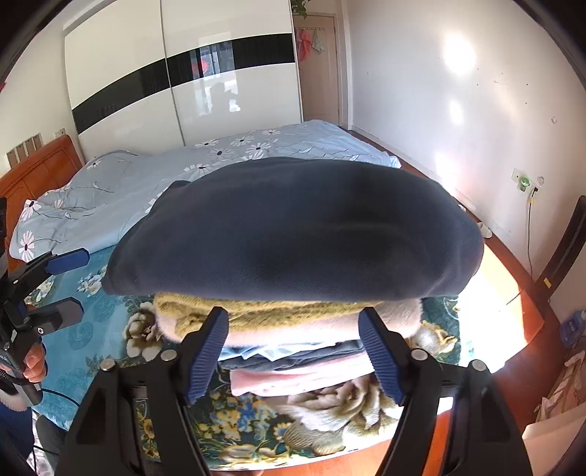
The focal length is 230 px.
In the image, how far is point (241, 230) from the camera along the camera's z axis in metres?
0.18

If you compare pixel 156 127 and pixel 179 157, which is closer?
pixel 179 157

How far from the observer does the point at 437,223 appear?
7.04 inches

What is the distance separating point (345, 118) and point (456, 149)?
2191mm

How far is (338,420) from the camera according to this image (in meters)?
0.27

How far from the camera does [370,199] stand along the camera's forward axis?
0.21 meters

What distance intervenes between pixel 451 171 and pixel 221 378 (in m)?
2.11

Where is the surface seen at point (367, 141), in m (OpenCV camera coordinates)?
(1.004, -1.464, 2.599)

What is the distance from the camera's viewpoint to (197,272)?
16.7 cm

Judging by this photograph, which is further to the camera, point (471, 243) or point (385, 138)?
point (385, 138)

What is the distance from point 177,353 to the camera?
0.07m

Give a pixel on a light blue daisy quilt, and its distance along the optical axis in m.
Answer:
(154, 183), 0.921 m

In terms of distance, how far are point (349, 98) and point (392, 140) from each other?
3.893 ft

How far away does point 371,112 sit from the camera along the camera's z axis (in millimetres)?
2429

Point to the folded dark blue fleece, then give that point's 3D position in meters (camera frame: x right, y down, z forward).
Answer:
[293,227], at (0.001, -0.020, 0.187)

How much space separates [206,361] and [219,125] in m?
1.98

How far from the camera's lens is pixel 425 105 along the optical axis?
1483mm

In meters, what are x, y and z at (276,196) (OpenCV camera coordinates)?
(-0.015, -0.053, 0.210)

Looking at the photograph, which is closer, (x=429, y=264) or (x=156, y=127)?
(x=429, y=264)
